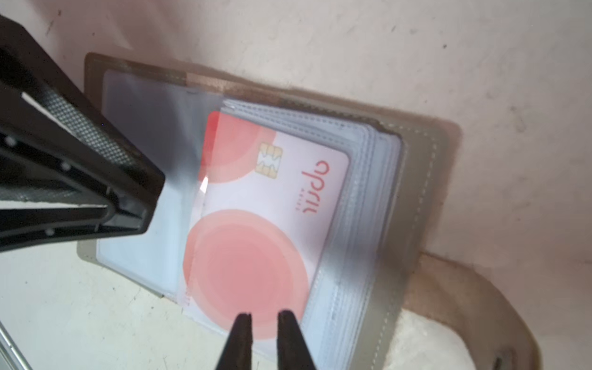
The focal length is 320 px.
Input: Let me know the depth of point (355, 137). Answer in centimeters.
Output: It's about 10.6 centimeters away.
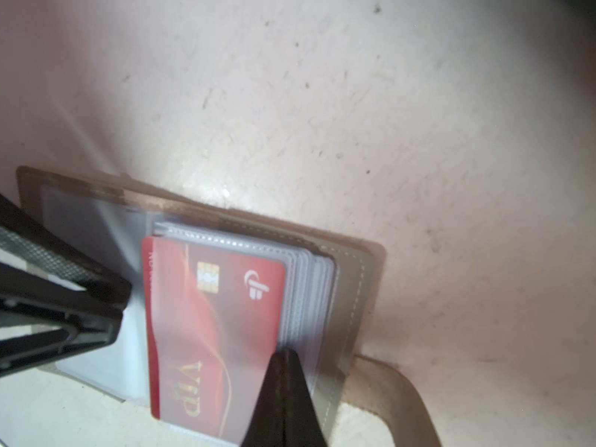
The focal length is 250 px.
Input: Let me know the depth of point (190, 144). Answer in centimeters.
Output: It's about 8.8 centimeters away.
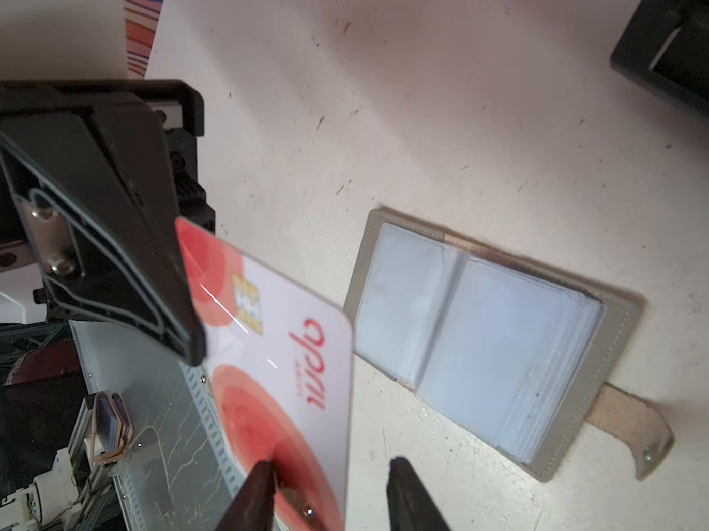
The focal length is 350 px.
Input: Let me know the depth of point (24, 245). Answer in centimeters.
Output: It's about 12.4 centimeters away.
